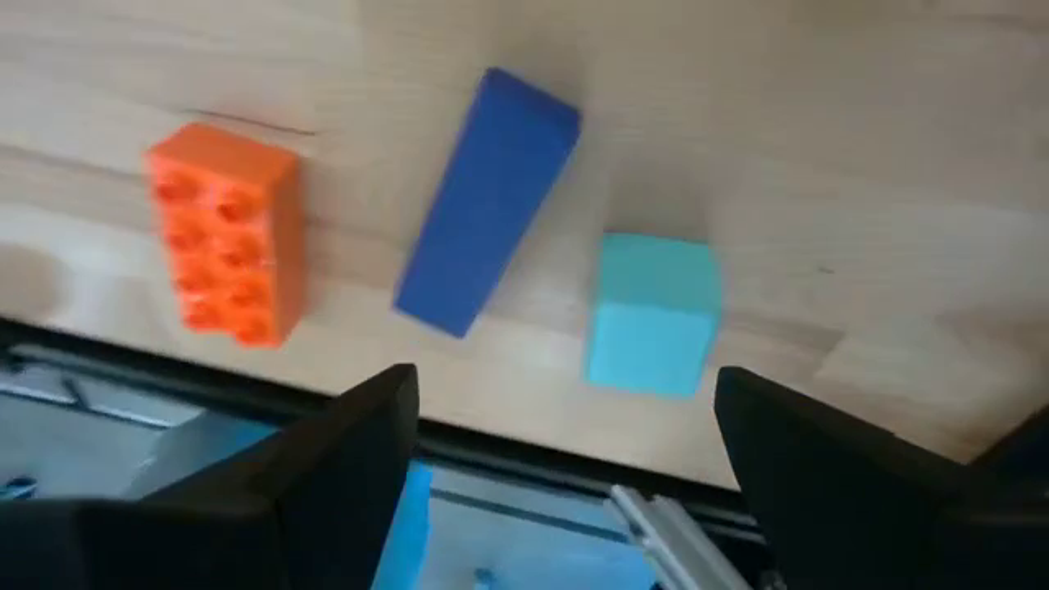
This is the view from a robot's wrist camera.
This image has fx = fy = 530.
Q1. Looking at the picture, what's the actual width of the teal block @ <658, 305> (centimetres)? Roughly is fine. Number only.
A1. 3

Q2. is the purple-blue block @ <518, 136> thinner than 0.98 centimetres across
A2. No.

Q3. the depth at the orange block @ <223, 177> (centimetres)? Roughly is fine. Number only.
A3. 13

